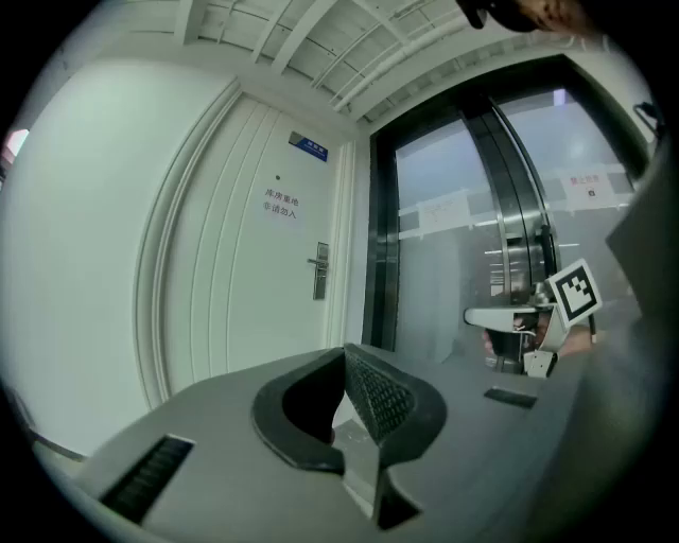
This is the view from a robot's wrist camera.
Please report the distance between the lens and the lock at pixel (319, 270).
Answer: That's 93.8 cm.
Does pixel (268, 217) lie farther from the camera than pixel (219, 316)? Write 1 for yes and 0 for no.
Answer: 1
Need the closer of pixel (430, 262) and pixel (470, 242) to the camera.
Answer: Pixel (470, 242) is nearer.
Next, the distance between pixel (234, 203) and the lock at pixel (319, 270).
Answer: Around 58.0 cm, point to point.
